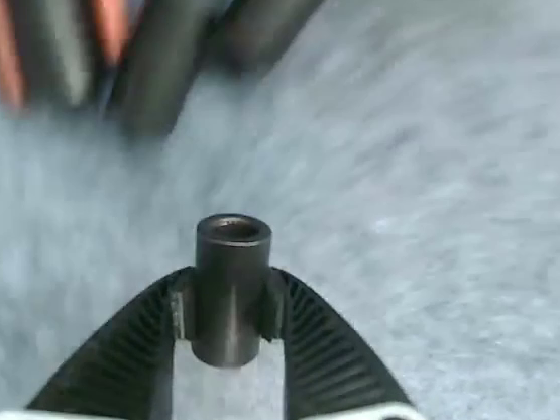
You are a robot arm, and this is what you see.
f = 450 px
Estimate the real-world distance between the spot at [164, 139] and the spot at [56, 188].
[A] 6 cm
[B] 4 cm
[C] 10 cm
B

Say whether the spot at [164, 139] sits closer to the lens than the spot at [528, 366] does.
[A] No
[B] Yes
B

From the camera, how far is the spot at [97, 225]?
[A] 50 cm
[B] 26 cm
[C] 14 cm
C

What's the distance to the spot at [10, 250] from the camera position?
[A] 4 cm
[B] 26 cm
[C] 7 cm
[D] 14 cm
D

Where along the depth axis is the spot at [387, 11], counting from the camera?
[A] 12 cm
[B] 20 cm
A

